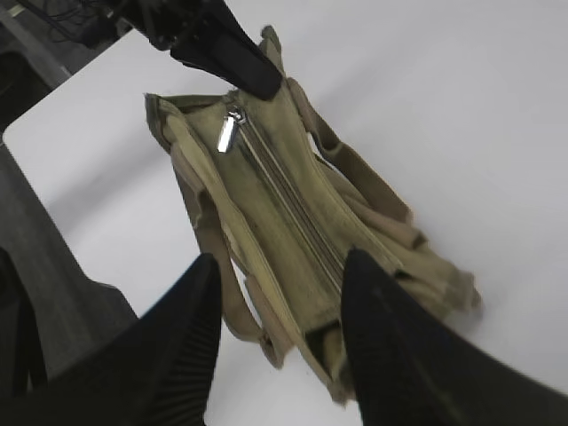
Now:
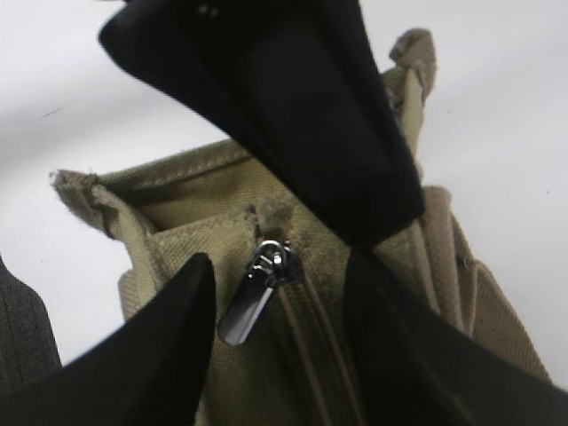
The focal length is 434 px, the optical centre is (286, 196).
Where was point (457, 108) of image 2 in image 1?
[356, 106]
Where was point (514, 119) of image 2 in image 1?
[390, 101]
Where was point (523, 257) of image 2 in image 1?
[413, 170]
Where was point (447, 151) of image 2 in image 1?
[356, 130]
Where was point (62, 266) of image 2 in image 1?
[138, 272]
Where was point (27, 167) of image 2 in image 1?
[103, 224]
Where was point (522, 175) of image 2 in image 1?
[402, 128]
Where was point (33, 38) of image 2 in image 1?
[89, 153]
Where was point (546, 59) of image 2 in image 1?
[401, 64]
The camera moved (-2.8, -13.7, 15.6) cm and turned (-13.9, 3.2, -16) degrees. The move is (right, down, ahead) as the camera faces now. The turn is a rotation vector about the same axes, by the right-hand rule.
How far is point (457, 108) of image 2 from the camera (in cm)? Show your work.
In image 1: (356, 106)
Lens distortion: small
Without the rotation = (356, 106) rotated by (13.9, -3.2, 16) degrees = (375, 13)
Shift in y = 13 - 108 = -95 px
Pixels from centre = 13 - 196 = -183 px
Depth = (focal length × move down - pixels from centre × move ahead) / shift = (434 × (-13.7) - (-183) × 15.6) / (-95) = (-5945.8 - (-2854.8)) / (-95) = -3091 / (-95) = 32.5 cm
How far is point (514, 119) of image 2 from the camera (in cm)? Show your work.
In image 1: (390, 101)
Lens distortion: small
Without the rotation = (390, 101) rotated by (13.9, -3.2, 16) degrees = (411, 18)
Shift in x = 411 - 514 = -103 px
Pixels from centre = 411 - 286 = 125 px
Depth = (focal length × move right - pixels from centre × move ahead) / shift = (434 × (-2.8) - 125 × 15.6) / (-103) = (-1215.2 - 1950) / (-103) = -3165.2 / (-103) = 30.7 cm
